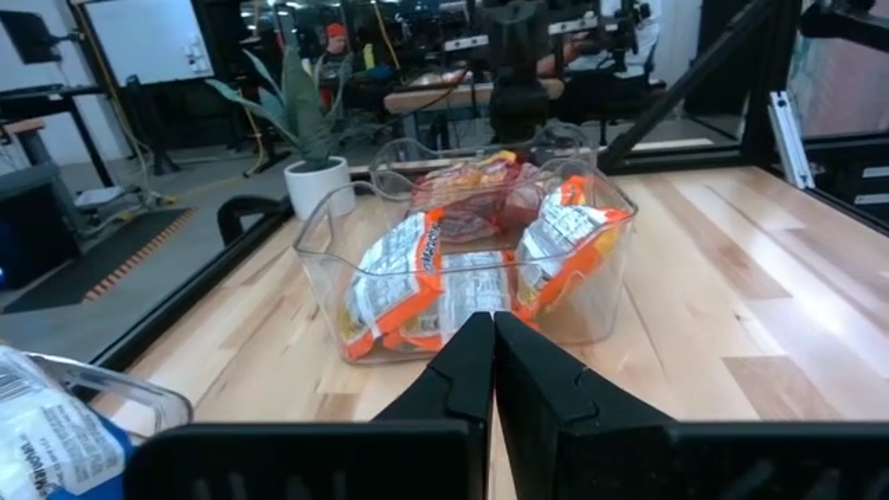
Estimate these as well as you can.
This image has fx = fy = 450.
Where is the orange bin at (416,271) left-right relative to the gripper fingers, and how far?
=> For the orange bin at (416,271): 37 mm to the left.
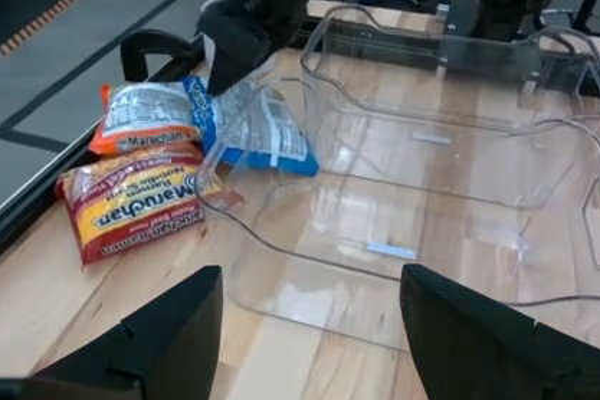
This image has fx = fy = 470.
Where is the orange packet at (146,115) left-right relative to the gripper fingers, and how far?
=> For the orange packet at (146,115): 135 mm to the left.
